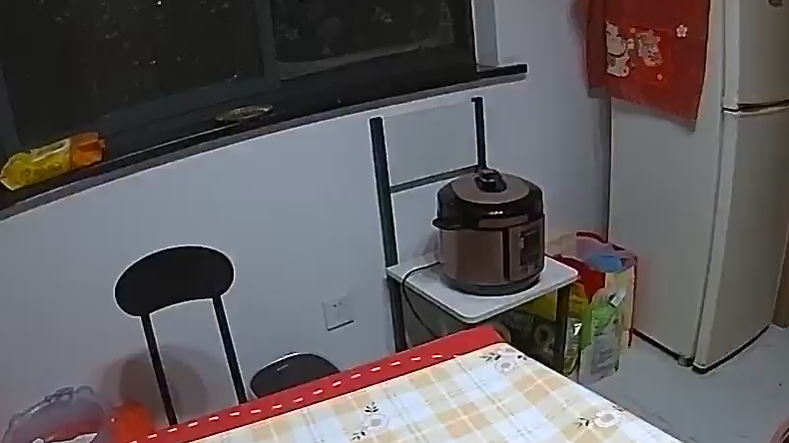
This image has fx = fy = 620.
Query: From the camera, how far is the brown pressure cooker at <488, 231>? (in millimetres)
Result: I'd estimate 1452 mm.
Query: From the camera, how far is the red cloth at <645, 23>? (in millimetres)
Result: I'd estimate 1532 mm.
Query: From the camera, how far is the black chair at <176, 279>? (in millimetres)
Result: I'd estimate 1186 mm.
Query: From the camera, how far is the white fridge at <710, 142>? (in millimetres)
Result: I'd estimate 1502 mm.
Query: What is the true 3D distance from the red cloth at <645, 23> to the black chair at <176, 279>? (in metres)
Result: approx 1.454 m
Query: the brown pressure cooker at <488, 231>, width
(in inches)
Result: I'd estimate 10.4 in.
